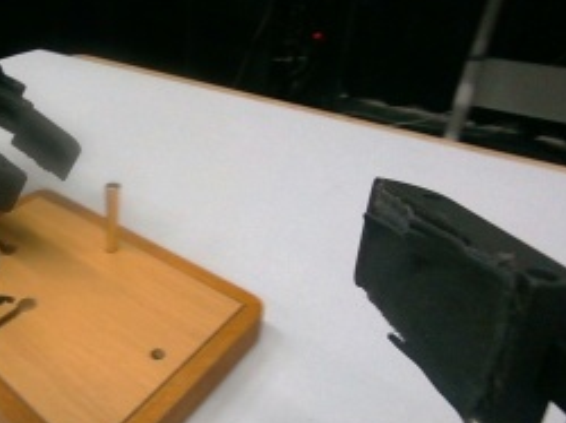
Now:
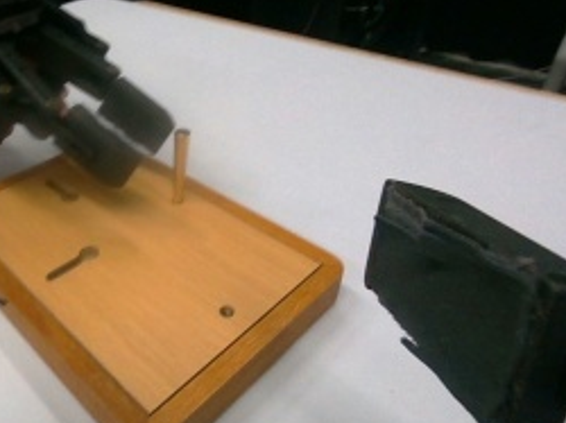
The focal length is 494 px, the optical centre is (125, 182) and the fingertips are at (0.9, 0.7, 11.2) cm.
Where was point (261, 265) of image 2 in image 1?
[188, 308]
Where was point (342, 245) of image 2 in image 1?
[262, 286]
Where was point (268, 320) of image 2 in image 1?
[196, 360]
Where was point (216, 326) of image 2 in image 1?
[147, 369]
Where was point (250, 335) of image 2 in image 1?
[179, 376]
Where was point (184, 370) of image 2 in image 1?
[118, 413]
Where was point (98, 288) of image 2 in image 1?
[35, 338]
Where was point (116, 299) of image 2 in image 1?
[52, 348]
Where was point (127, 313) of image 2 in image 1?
[63, 361]
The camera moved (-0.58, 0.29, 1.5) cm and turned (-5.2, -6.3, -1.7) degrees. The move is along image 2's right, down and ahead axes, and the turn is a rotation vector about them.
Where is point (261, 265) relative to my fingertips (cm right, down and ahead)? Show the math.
Match in image 1: (188, 308)
Lens distortion: small
Without the rotation = (188, 308) rotated by (5.2, 6.3, 1.7) degrees = (239, 266)
Parallax in x = 239 - 261 = -22 px
Pixels from centre = 239 - 125 = 114 px
Depth = (focal length * move right - pixels from centre * move ahead) / parallax = (494 * (-0.58) - 114 * 1.5) / (-22) = (-286.52 - 171) / (-22) = -457.52 / (-22) = 20.8 cm
Right of the camera = (x - centre x) * depth / focal length = (261 - 125) * 20.8 / 494 = 5.7 cm
Down from the camera = (y - centre y) * depth / focal length = (265 - 182) * 20.8 / 494 = 3.5 cm
Offset = (right, down, depth) - fingertips = (5.7, 3.5, 20.8) - (0.9, 0.7, 11.2) = (4.8, 2.8, 9.6) cm
Between the fingers? no
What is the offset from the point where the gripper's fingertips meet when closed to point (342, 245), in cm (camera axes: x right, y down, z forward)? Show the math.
Match in image 1: (262, 286)
Lens distortion: small, but the shift is too small to rely on once the turn is undone
Estimated depth: about 25.4 cm
Right of the camera = (x - centre x) * depth / focal length = (342 - 125) * 25.4 / 494 = 11.2 cm
Down from the camera = (y - centre y) * depth / focal length = (245 - 182) * 25.4 / 494 = 3.2 cm
Offset = (right, down, depth) - fingertips = (11.2, 3.2, 25.4) - (0.9, 0.7, 11.2) = (10.3, 2.5, 14.2) cm
Between the fingers? no
